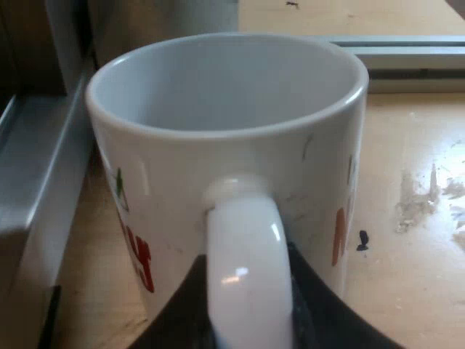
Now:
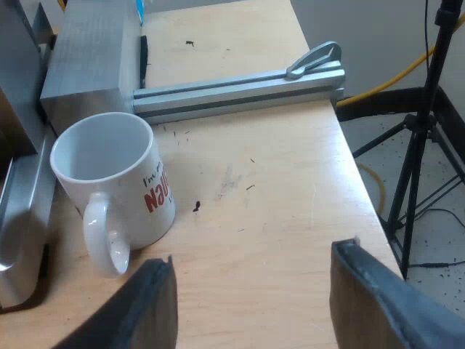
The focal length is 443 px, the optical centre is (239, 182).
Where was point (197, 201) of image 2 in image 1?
[362, 231]
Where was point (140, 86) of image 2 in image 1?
hidden
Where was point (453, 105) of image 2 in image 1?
out of view
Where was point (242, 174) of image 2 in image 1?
[434, 190]
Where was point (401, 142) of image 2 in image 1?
hidden
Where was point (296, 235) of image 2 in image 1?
out of view
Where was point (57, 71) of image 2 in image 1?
out of view
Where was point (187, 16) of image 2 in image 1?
out of view
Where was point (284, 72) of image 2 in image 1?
out of view
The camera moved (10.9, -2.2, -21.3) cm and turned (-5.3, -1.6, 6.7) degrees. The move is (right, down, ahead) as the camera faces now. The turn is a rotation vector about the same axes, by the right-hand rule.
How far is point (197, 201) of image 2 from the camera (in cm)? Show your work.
In image 1: (362, 231)
Lens distortion: small
With the camera's turn undone = (362, 231) rotated by (5.3, 1.6, -6.7) degrees = (377, 175)
Disparity in x = 377 - 197 = 180 px
Pixels from centre = 377 - 239 = 138 px
Depth = (focal length * move right - pixels from centre * move ahead) / disparity = (443 * 10.9 - 138 * (-21.3)) / 180 = (4828.7 - (-2939.4)) / 180 = 7768.1 / 180 = 43.2 cm
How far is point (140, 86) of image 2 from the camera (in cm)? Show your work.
In image 1: hidden, so can't triangulate
Estimated depth: about 56.2 cm
